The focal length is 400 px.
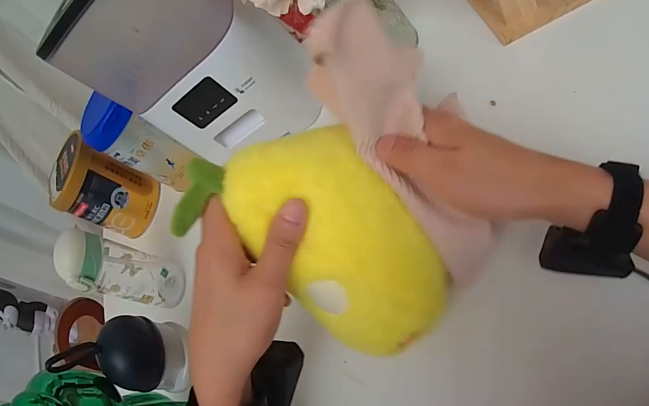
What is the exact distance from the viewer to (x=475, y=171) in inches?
8.55

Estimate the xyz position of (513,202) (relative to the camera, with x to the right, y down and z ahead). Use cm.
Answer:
(10.9, 0.1, 21.2)

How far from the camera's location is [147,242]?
64.0 cm

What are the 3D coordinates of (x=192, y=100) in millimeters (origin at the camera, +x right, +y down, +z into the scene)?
(-149, -109, 412)

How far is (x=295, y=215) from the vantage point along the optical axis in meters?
0.252

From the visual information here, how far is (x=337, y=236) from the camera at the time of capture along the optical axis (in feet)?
0.827

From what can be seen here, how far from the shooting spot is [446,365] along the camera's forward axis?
1.030 feet

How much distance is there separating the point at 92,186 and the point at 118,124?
0.143 metres

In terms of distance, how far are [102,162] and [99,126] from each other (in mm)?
119

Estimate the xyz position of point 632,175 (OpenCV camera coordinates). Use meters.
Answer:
(0.176, -0.013, 0.179)

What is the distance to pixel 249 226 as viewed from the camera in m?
0.257

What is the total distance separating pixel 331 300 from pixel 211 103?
267mm

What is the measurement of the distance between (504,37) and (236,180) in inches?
12.54

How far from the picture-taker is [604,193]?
0.608ft

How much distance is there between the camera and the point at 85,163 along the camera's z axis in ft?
1.694

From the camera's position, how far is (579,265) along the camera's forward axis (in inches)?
9.04

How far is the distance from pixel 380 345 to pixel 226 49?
1.013ft
